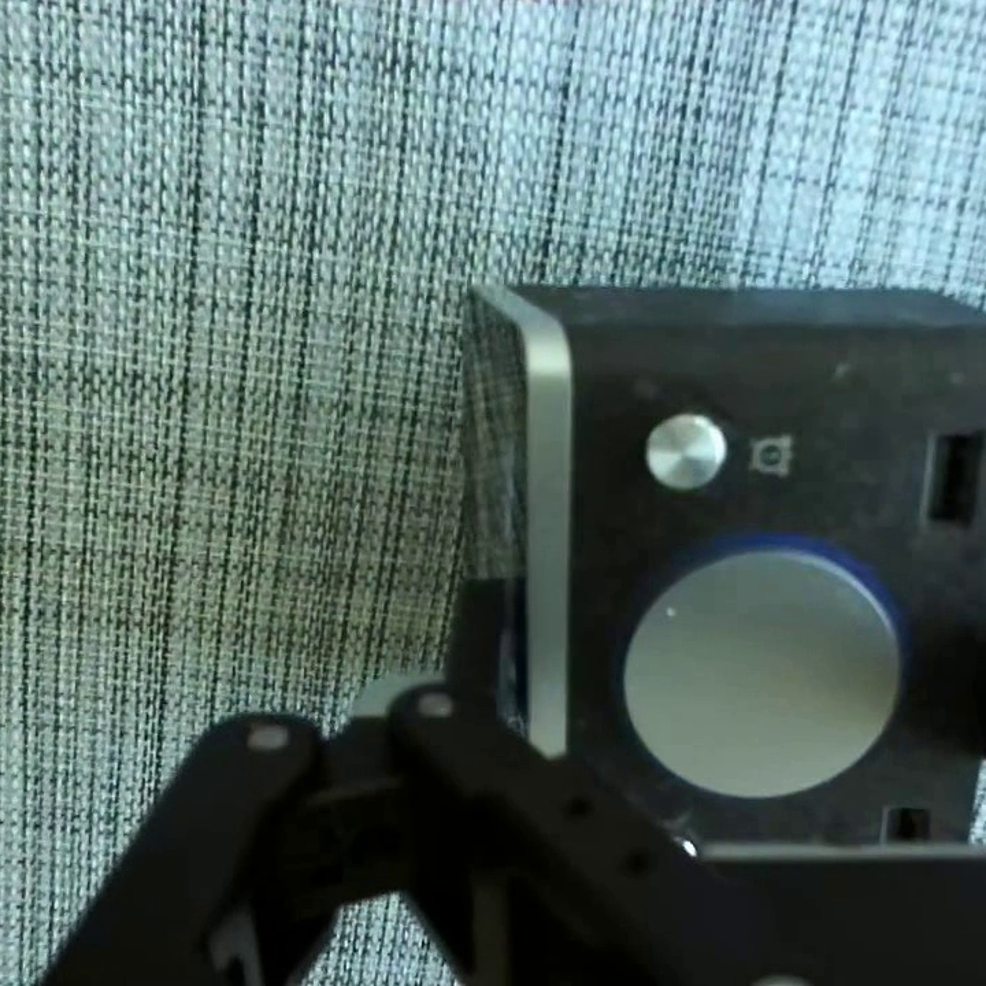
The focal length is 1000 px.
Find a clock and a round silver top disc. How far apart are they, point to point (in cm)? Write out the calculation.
Clock: at (801, 362), depth ≈ 13.3 cm
Round silver top disc: at (764, 671), depth ≈ 14.3 cm
Difference in the image plane ≈ 4.3 cm
Depth difference = 14.3 - 13.3 = 1.0 cm
Distance = sqrt(difference in the image plane^2 + depth difference^2) = sqrt(4.3^2 + 1.0^2) = 4.4 cm
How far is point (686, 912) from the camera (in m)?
0.077
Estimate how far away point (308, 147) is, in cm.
18.6
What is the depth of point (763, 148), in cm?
19.1
